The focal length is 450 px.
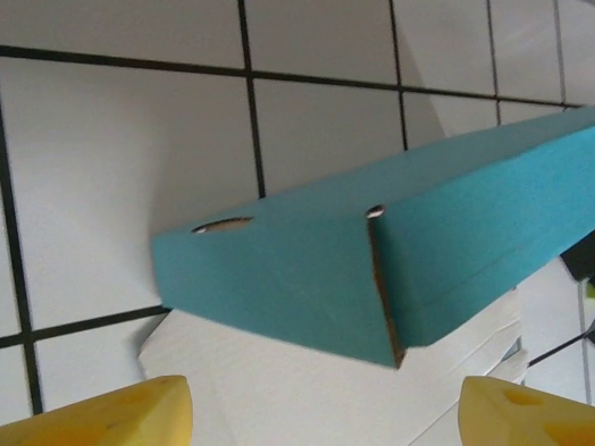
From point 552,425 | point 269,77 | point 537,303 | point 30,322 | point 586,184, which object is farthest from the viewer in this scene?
point 537,303

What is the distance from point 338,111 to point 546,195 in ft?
0.48

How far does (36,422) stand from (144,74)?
149mm

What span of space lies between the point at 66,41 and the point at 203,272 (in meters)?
0.10

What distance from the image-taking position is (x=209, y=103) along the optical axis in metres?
0.20

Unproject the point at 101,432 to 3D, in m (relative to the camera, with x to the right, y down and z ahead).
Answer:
(-0.030, 0.032, 0.069)

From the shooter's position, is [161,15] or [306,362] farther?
[306,362]

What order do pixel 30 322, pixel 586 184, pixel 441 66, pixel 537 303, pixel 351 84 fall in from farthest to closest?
pixel 537 303, pixel 441 66, pixel 351 84, pixel 30 322, pixel 586 184

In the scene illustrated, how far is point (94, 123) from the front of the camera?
6.91 inches

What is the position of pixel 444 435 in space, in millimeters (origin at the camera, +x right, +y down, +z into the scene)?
(93, 134, 276)

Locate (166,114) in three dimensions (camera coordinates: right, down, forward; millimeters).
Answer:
(-55, -45, 191)

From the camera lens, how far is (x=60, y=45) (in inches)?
6.71

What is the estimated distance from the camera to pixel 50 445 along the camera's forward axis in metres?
0.07

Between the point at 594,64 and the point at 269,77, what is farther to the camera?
the point at 594,64

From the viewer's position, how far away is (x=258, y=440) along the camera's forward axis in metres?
0.21

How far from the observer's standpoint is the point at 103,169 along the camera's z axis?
0.18 m

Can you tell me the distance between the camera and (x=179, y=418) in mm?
88

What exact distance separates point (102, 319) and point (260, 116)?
0.11 metres

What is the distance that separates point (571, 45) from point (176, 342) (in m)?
0.41

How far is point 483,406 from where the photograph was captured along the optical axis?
7.8cm

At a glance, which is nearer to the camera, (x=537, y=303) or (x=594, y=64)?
(x=537, y=303)

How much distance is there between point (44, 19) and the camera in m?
0.17

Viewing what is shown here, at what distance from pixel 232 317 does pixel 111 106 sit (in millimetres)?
101
